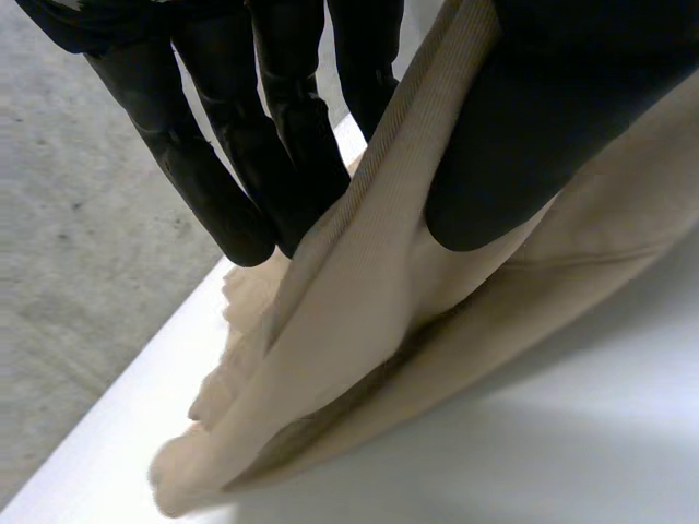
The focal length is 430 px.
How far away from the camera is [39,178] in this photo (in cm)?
46.8

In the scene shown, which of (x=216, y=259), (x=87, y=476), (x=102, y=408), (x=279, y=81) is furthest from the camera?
(x=216, y=259)

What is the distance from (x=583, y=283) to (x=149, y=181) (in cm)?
51.6

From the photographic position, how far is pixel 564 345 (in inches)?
9.12

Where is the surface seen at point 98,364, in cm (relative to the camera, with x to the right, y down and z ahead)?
(-28.8, 11.3, 48.6)

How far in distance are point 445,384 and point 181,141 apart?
185 millimetres

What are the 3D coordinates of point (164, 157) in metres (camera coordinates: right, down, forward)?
(-0.053, -0.031, 0.120)

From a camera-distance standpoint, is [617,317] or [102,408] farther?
[102,408]

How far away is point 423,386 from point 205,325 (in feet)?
1.014

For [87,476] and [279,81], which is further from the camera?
[87,476]

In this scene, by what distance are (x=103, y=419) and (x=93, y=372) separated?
70 millimetres

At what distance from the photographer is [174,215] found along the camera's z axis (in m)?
0.568

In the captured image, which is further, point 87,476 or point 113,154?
point 113,154

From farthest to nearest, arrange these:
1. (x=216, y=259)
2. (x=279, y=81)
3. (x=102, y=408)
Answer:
(x=216, y=259) > (x=102, y=408) > (x=279, y=81)

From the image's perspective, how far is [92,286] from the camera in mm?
491

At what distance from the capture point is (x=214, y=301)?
0.510m

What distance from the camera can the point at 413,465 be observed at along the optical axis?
0.231 m

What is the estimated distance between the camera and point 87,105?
0.510m

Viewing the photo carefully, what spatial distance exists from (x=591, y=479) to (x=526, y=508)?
0.031 metres

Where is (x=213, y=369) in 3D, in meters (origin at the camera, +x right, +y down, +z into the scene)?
(-0.126, 0.095, 0.392)

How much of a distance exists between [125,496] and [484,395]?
0.274 metres

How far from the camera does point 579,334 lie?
0.231m

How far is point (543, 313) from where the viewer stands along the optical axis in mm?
230
